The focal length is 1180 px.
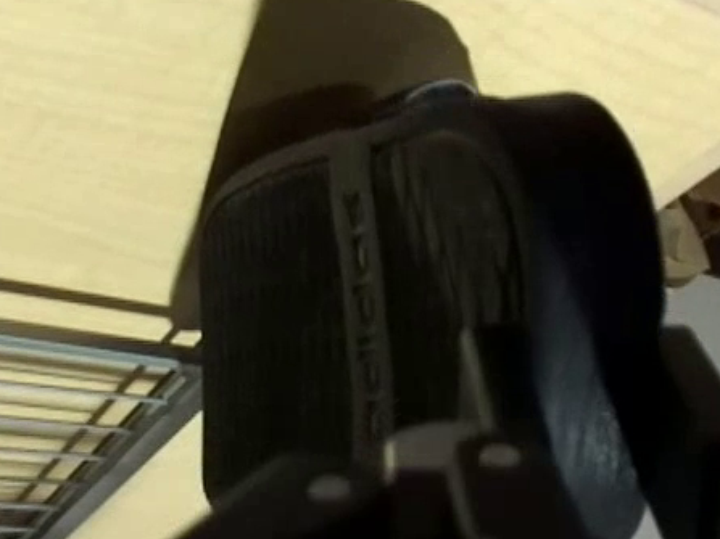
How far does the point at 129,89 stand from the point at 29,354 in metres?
0.163

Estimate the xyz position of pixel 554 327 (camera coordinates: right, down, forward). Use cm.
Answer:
(2.7, 0.8, 16.2)

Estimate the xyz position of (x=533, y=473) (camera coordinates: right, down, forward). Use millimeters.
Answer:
(18, 21, 124)

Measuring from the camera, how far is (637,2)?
0.351 metres

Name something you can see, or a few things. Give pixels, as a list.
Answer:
- slide (318, 322)

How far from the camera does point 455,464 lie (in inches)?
4.96

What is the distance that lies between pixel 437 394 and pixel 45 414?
377 millimetres

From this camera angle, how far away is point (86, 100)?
0.354 metres

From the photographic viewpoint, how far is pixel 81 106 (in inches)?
14.02

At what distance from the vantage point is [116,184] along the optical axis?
1.286ft

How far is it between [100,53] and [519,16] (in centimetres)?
12.2

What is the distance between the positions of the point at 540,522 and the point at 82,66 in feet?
0.862

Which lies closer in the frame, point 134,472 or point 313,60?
point 313,60

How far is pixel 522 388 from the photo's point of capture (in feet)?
0.483

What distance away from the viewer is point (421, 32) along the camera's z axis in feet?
1.145

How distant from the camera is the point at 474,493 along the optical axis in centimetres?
12.0

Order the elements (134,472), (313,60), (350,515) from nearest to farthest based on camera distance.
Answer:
(350,515) → (313,60) → (134,472)

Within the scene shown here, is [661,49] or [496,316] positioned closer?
[496,316]
